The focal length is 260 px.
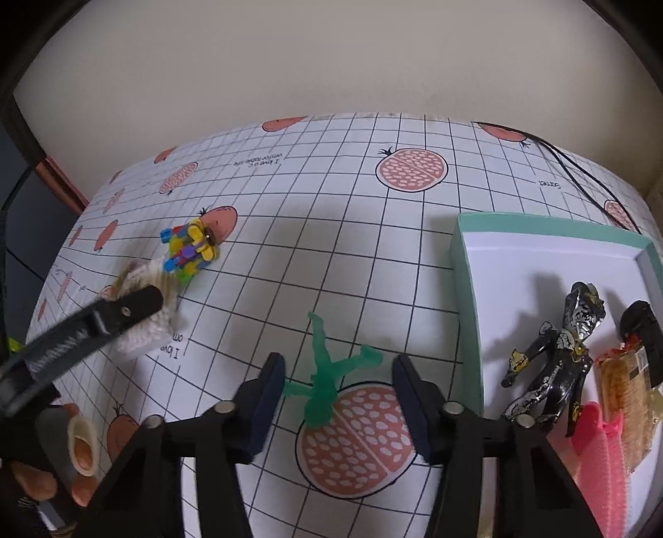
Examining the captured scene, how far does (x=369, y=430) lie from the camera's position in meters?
0.119

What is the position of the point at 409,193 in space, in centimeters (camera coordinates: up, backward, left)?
(7.9, -18.8, -5.9)

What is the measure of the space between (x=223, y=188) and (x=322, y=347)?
21.5 cm

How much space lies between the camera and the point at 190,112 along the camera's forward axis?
34.9cm

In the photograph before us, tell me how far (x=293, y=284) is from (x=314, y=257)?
2.4cm

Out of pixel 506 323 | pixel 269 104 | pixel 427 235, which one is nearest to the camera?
pixel 506 323

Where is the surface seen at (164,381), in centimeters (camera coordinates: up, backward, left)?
(-6.9, -15.4, 13.1)

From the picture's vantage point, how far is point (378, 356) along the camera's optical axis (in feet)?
0.445

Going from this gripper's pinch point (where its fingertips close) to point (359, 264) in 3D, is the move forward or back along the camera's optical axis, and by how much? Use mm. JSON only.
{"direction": "forward", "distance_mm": 37}

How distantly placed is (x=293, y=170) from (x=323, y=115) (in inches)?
5.17

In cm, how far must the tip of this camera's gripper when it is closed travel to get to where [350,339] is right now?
1.9

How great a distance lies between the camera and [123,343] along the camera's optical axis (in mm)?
140

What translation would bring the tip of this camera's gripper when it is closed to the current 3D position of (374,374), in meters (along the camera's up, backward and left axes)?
(-0.008, -0.003, -0.020)

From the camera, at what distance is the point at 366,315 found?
149 mm

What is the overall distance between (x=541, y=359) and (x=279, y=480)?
16.6 cm

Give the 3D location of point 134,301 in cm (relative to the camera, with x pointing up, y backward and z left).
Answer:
(-0.7, -13.0, 13.3)

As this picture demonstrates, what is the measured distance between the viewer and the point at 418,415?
7.6 cm

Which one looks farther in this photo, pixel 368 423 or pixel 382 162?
pixel 382 162

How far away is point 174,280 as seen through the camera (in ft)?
0.572

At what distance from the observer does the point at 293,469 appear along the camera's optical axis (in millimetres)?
115

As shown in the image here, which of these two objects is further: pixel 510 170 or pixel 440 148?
pixel 440 148

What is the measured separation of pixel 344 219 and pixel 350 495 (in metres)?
0.183

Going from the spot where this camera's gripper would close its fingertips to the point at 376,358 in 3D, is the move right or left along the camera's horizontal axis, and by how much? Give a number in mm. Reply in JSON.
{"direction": "right", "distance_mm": 21}

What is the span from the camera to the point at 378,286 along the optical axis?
0.156 metres

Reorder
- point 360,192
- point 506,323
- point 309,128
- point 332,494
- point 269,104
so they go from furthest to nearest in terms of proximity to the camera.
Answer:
point 269,104
point 309,128
point 360,192
point 506,323
point 332,494

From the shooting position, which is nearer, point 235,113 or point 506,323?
point 506,323

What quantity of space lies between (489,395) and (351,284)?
10.6 centimetres
